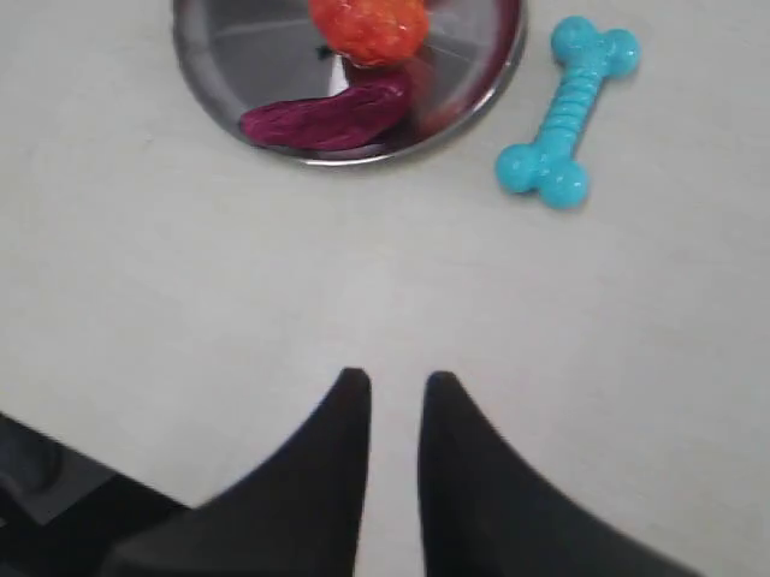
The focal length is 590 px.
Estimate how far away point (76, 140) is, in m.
0.453
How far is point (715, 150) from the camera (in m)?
0.395
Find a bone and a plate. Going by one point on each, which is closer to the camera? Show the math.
Bone: at (542, 167), depth ≈ 37.8 cm
Plate: at (249, 54), depth ≈ 44.9 cm
Depths: 37.8 < 44.9
Closer: bone
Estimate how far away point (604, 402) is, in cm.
35.9
